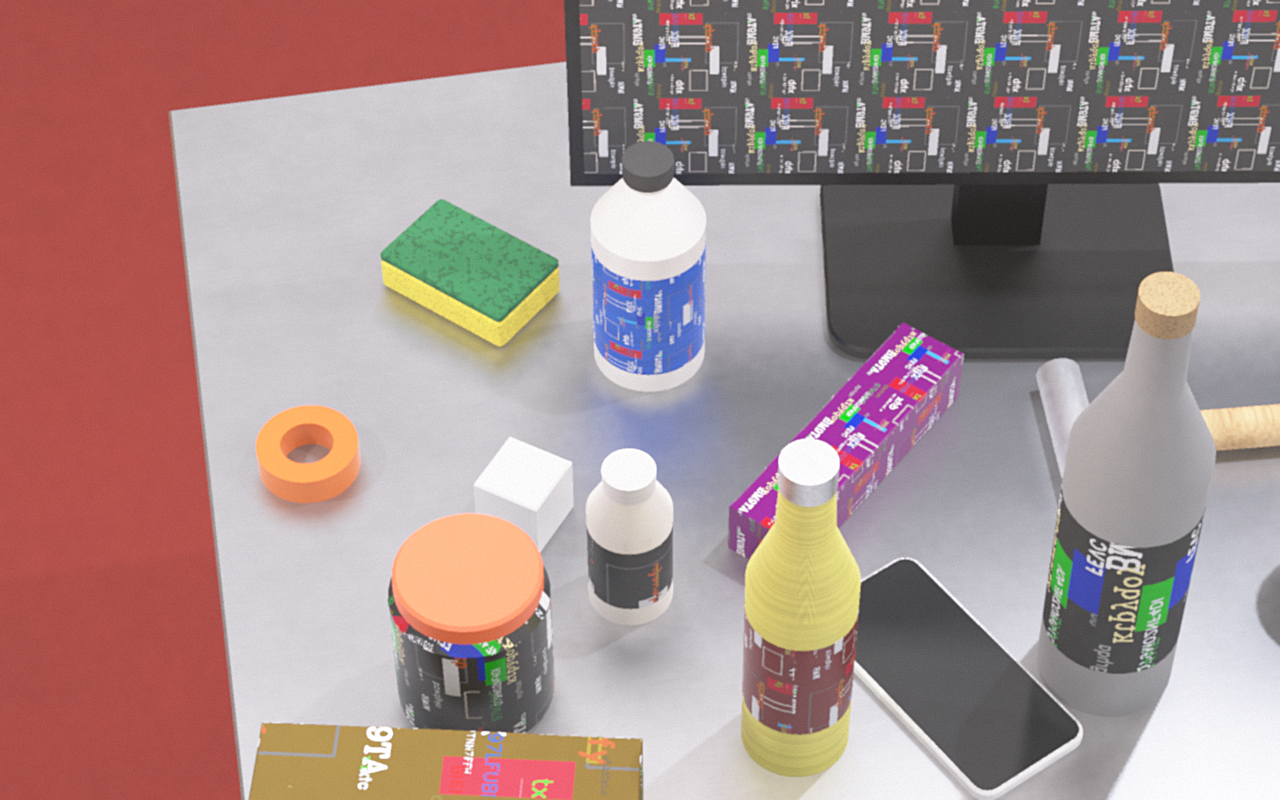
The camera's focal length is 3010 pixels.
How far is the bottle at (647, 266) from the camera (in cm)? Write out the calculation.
Physical span ~ 6.7 cm
Opposite edges: (592, 266), (705, 266)
Span in the image = 705 - 592 = 113 px
Distance = focal length * physical span / span in the image = 3010 * 6.7 / 113 = 178.5 cm
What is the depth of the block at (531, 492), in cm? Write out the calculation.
Physical span ~ 5.5 cm
Opposite edges: (488, 466), (566, 513)
Span in the image = sqrt((566 - 488)**2 + (513 - 466)**2) = 91 px
Distance = focal length * physical span / span in the image = 3010 * 5.5 / 91 = 181.9 cm
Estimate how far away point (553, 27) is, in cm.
298.6
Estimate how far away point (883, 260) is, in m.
1.900
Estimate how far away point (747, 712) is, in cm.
163.6
